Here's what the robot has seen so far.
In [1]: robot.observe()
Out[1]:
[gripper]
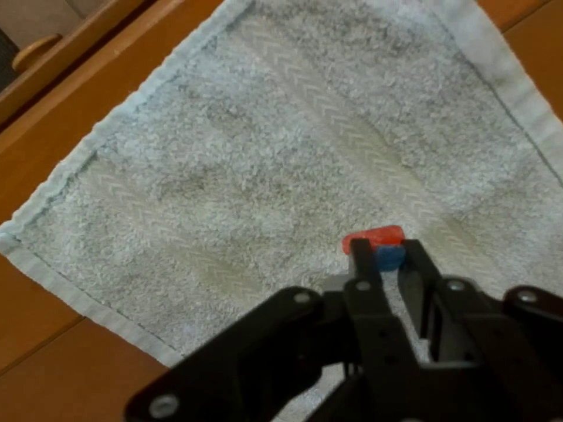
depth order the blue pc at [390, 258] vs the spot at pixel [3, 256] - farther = The spot at pixel [3, 256].
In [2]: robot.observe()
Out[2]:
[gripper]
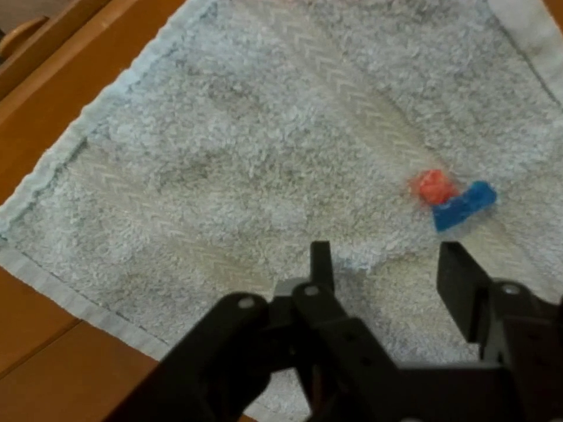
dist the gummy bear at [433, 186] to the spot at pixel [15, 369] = 22 cm.
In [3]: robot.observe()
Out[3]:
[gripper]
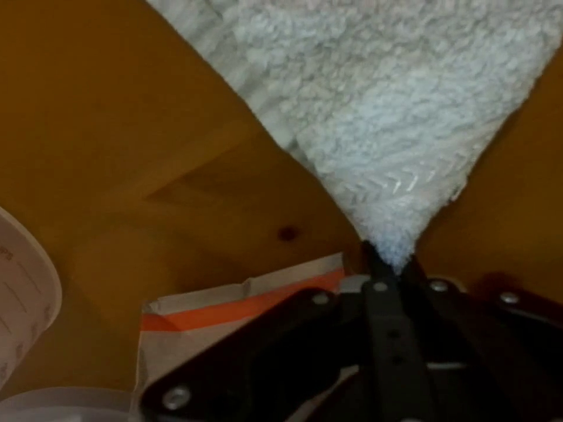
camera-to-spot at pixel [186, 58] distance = 14 cm.
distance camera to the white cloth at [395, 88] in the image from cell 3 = 13 cm.
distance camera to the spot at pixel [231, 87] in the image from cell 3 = 14 cm.
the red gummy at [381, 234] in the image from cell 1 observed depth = 18 cm.
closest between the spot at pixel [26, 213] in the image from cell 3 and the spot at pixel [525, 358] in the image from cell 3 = The spot at pixel [525, 358] in the image from cell 3.
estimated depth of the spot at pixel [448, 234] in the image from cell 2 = 19 cm.
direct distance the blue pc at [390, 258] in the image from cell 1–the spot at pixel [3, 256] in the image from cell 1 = 18 cm.
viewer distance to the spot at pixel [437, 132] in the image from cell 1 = 19 cm.
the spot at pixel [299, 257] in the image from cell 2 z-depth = 20 cm.
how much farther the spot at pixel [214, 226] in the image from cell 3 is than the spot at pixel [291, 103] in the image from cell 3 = 5 cm.
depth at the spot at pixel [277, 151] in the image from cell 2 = 17 cm.
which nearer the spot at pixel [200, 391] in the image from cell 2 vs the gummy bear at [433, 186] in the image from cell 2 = The spot at pixel [200, 391] in the image from cell 2.
